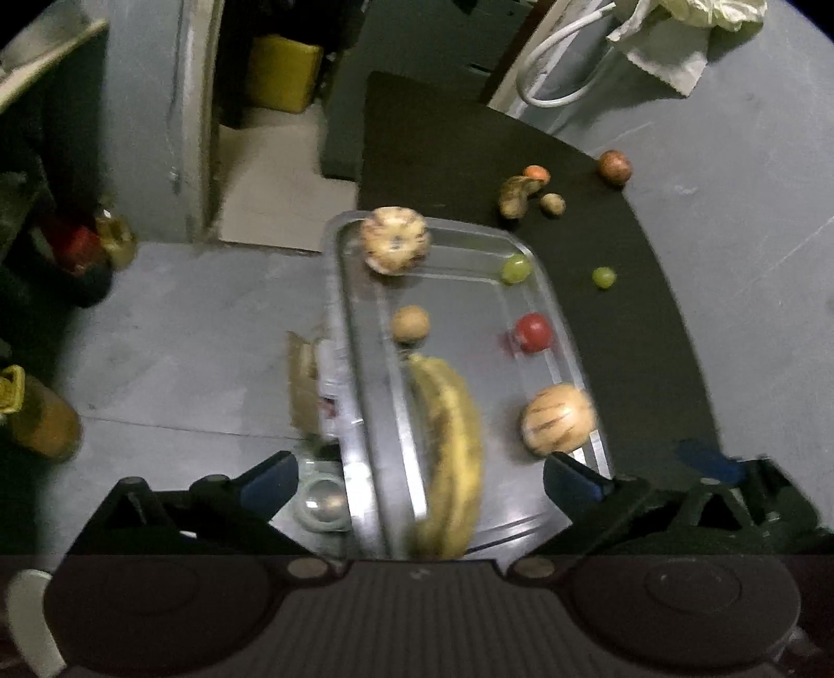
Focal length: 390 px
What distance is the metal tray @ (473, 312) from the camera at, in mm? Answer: Its depth is about 318 millimetres.
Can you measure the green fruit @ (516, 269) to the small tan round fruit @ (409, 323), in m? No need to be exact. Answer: My estimate is 0.13 metres.
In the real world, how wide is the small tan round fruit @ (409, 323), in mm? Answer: 26 millimetres, roughly.
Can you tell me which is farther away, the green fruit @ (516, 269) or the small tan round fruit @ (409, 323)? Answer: The green fruit, I'd say.
